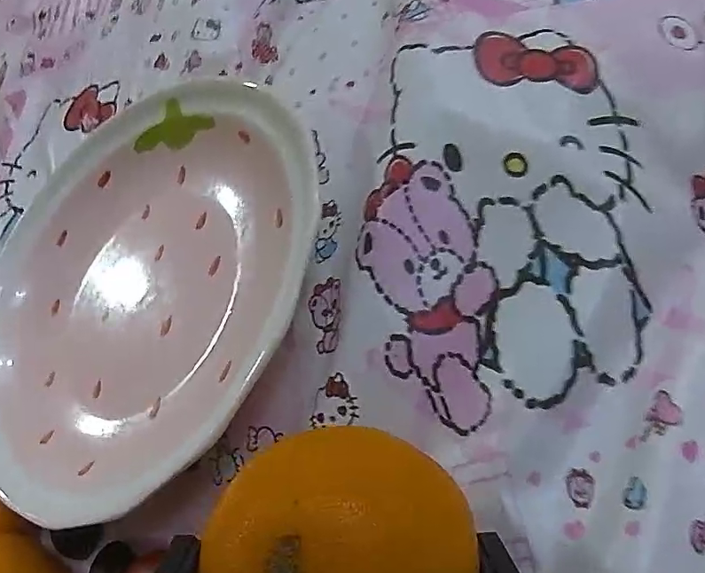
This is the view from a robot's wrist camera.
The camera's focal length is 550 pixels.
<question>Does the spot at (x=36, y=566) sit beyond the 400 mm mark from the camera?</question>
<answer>No</answer>
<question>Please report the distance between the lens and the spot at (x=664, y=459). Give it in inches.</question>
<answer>Approximately 4.5 in</answer>
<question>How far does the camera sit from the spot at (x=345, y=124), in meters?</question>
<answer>Approximately 0.207 m</answer>
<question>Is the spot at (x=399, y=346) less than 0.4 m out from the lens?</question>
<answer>Yes</answer>
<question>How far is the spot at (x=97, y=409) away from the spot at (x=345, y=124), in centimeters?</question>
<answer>Approximately 15.2 cm</answer>
